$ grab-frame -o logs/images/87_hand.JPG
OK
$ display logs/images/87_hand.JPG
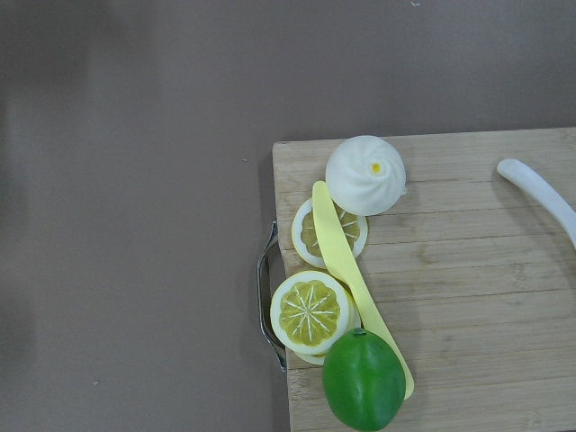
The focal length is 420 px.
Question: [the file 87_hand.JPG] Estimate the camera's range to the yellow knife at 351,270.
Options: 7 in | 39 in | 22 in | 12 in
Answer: 12 in

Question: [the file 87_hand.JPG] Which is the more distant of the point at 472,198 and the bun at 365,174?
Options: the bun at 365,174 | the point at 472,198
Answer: the point at 472,198

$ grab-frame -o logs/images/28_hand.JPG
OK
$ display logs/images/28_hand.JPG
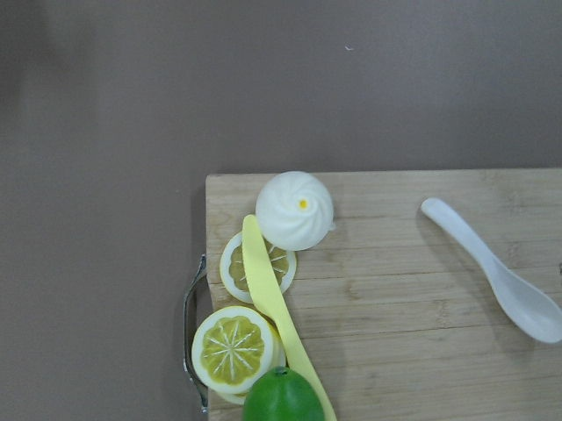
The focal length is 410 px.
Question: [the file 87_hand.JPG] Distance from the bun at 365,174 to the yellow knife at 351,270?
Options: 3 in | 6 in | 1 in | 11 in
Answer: 3 in

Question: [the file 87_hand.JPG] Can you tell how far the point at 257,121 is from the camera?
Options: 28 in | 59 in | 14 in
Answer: 14 in

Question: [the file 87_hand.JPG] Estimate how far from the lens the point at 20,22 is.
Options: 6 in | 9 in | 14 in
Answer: 14 in

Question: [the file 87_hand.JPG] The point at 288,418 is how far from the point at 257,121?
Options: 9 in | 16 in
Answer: 9 in

